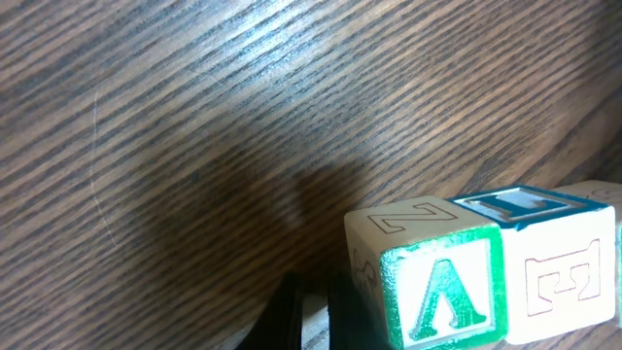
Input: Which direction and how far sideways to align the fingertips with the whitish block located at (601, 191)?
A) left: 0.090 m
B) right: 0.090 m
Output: B)
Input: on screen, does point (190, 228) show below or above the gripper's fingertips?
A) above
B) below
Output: A)
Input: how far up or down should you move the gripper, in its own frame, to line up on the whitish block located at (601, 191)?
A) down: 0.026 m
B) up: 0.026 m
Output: B)
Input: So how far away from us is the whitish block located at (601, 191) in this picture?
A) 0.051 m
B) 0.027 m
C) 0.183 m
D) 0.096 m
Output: D)
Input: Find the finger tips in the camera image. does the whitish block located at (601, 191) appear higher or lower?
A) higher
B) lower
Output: A)
